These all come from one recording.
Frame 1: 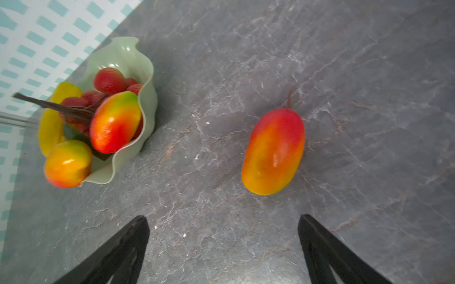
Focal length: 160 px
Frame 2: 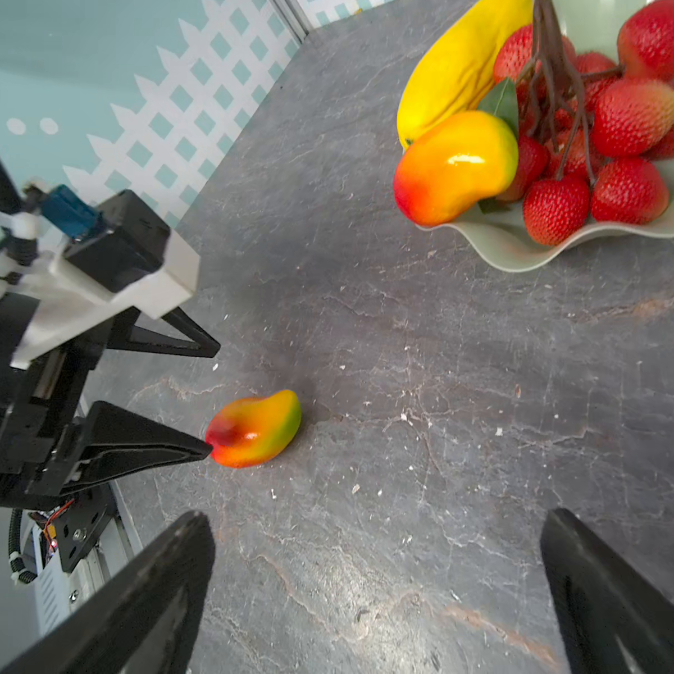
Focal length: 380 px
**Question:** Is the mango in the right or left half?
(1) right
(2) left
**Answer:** (1)

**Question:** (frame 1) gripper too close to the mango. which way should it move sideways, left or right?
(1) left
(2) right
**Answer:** (2)

